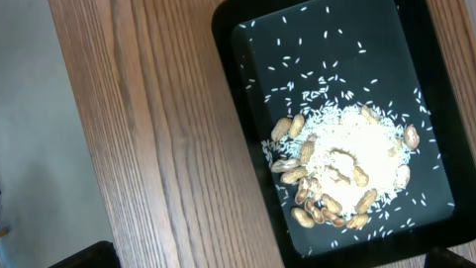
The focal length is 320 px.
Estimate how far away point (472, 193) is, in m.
0.296
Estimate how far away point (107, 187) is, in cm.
34.3
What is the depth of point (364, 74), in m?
0.319
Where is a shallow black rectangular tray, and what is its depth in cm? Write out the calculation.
Position in the image: (459, 224)
Endpoints: (249, 148), (450, 88)
Apparent span = √((450 - 249)² + (148 - 88)²) = 210 px
Real span ≈ 19.4 cm
Distance from the camera = focal length × real span / apparent span = 320 × 19.4 / 210 = 29.6 cm
